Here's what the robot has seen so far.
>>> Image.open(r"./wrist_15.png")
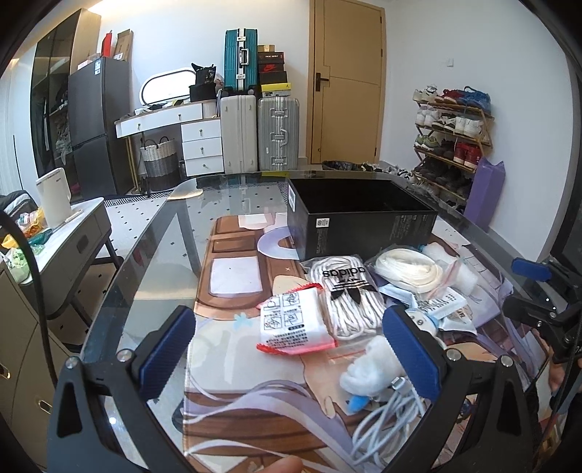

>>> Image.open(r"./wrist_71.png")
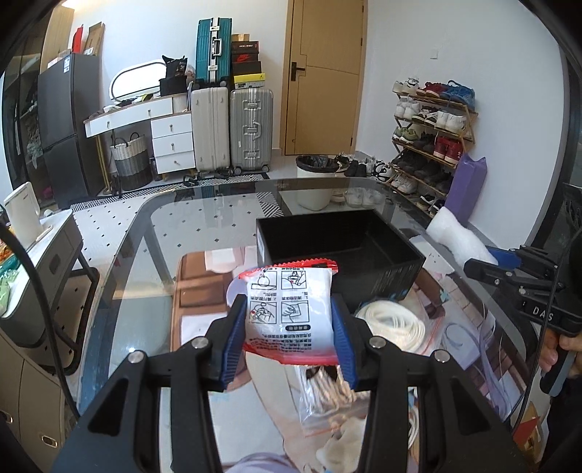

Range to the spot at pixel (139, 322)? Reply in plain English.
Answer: The estimated depth of the spot at pixel (139, 322) from the camera is 21 cm.
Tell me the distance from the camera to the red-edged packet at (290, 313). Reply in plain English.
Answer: The range from the camera to the red-edged packet at (290, 313) is 11 cm.
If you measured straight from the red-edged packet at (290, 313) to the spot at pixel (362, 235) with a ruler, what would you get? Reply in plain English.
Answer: A straight line from the red-edged packet at (290, 313) to the spot at pixel (362, 235) would be 25 cm long.
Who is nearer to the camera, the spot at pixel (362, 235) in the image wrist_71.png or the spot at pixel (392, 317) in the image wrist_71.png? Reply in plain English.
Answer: Looking at the spot at pixel (362, 235) in the image wrist_71.png and the spot at pixel (392, 317) in the image wrist_71.png, what sits nearer the lens is the spot at pixel (392, 317) in the image wrist_71.png.
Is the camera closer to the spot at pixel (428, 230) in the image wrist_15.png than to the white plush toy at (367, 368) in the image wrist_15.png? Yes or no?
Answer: no
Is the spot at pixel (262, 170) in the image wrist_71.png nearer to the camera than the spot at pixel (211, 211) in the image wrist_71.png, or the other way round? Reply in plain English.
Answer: From the camera's viewpoint, the closer of the spot at pixel (211, 211) in the image wrist_71.png and the spot at pixel (262, 170) in the image wrist_71.png is the spot at pixel (211, 211) in the image wrist_71.png.
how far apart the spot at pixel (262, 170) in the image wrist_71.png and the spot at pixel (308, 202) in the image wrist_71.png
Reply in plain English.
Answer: The real-world distance between the spot at pixel (262, 170) in the image wrist_71.png and the spot at pixel (308, 202) in the image wrist_71.png is approximately 149 cm.
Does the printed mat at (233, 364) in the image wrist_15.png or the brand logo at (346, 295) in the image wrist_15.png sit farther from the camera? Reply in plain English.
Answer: In terms of distance to the camera, between the printed mat at (233, 364) in the image wrist_15.png and the brand logo at (346, 295) in the image wrist_15.png the larger belongs to the brand logo.
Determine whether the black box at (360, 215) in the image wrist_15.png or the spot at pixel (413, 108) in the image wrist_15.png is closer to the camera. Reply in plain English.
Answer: Depth-wise, of the black box at (360, 215) in the image wrist_15.png and the spot at pixel (413, 108) in the image wrist_15.png, the nearer is the black box at (360, 215) in the image wrist_15.png.
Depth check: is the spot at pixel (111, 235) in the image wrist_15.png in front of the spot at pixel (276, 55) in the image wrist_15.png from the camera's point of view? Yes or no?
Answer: yes
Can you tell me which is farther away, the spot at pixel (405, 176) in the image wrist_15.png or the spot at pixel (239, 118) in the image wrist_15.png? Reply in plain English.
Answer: For the spot at pixel (405, 176) in the image wrist_15.png versus the spot at pixel (239, 118) in the image wrist_15.png, the deeper object is the spot at pixel (405, 176) in the image wrist_15.png.
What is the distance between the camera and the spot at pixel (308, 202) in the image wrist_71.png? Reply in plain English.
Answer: The spot at pixel (308, 202) in the image wrist_71.png is at a depth of 50 cm.
